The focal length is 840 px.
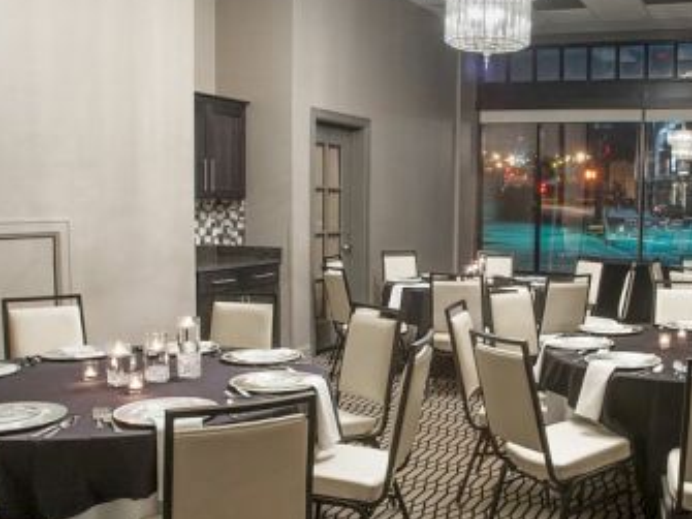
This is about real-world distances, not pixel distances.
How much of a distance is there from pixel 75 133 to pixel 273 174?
2319mm

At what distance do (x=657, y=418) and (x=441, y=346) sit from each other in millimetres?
3053

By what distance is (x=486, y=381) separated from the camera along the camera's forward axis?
3446 mm

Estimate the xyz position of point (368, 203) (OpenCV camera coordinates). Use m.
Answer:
(0.26, -0.56, 8.67)

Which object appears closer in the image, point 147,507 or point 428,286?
point 147,507

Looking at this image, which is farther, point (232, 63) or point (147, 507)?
point (232, 63)

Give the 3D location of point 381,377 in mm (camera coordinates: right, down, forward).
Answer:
(168, 532, 3812)

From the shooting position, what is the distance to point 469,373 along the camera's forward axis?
4205mm

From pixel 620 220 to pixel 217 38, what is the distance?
565 centimetres

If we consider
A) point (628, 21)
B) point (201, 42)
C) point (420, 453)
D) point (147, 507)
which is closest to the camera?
point (147, 507)

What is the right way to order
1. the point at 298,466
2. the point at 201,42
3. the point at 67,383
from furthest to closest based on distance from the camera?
the point at 201,42
the point at 67,383
the point at 298,466

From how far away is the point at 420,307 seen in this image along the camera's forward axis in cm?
650

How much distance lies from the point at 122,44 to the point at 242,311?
216cm

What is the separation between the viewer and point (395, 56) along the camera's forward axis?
907cm

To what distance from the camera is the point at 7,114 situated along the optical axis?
16.5ft

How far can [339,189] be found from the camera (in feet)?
27.9

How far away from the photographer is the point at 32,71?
5.17m

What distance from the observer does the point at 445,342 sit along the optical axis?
6.29 meters

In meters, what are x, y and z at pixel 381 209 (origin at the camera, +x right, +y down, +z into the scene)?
(0.40, -0.52, 8.95)

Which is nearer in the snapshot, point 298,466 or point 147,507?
point 298,466

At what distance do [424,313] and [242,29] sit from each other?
3.03 meters

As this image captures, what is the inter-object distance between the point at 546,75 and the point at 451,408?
6.28m

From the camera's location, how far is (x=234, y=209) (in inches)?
304
